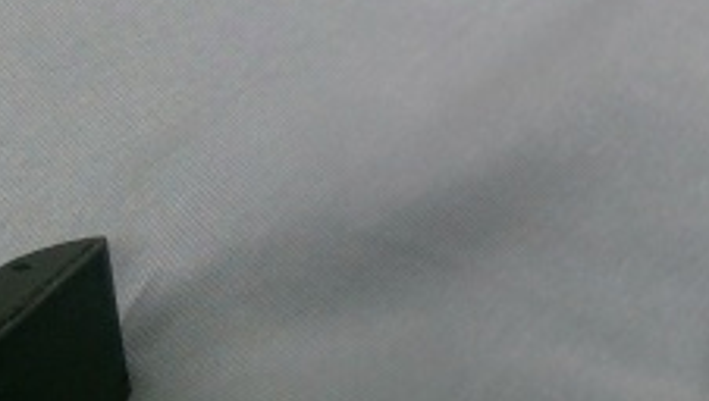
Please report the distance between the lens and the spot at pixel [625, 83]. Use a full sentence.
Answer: Along the camera's viewing axis, the spot at pixel [625, 83] is 12.7 centimeters out.
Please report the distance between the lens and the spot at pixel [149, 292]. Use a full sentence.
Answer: Along the camera's viewing axis, the spot at pixel [149, 292] is 9.8 centimeters out.
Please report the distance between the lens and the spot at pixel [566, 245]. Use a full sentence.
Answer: Along the camera's viewing axis, the spot at pixel [566, 245] is 11.5 centimeters out.
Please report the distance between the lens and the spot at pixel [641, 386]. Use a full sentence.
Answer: Along the camera's viewing axis, the spot at pixel [641, 386] is 10.4 centimeters out.
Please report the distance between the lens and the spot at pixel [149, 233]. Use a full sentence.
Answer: Along the camera's viewing axis, the spot at pixel [149, 233] is 11.1 centimeters out.
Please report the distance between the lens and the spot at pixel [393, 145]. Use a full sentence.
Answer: Along the camera's viewing axis, the spot at pixel [393, 145] is 11.9 centimeters out.
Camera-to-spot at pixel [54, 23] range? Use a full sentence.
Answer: The spot at pixel [54, 23] appears at a camera distance of 13.5 centimeters.
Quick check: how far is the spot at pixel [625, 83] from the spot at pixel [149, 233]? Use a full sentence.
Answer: Between the spot at pixel [625, 83] and the spot at pixel [149, 233], the distance is 9.0 centimeters.
